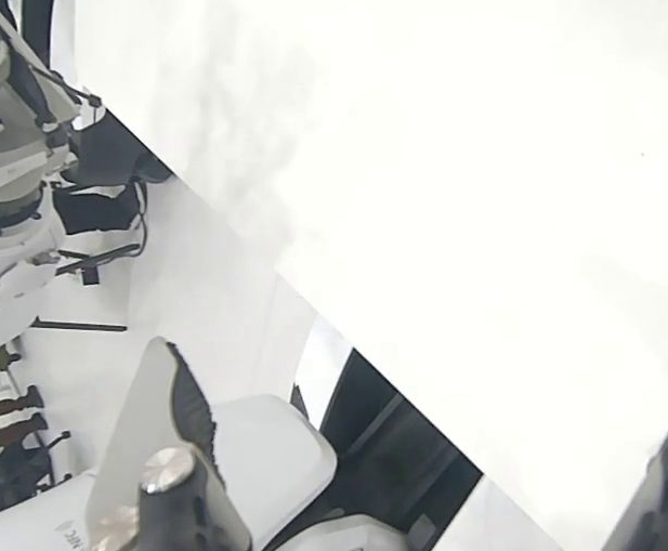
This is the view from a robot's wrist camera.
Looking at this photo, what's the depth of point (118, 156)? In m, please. 1.797
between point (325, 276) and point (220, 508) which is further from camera point (325, 276)
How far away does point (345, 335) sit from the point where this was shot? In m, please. 0.366
